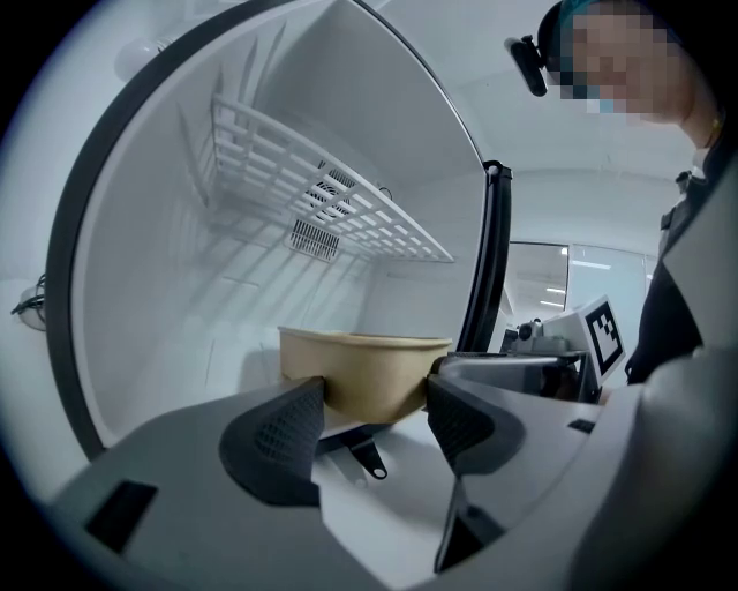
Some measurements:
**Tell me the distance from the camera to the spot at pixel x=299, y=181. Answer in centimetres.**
15.8 cm

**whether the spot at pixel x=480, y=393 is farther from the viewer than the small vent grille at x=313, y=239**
no

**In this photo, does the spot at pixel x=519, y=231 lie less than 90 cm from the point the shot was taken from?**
no

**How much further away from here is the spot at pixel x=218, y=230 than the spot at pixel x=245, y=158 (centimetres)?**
6.9 cm

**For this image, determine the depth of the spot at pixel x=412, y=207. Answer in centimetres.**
37.8 cm

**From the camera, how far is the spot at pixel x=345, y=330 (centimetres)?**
37.3 cm

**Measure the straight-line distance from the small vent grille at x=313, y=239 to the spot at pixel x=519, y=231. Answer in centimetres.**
277.6 cm

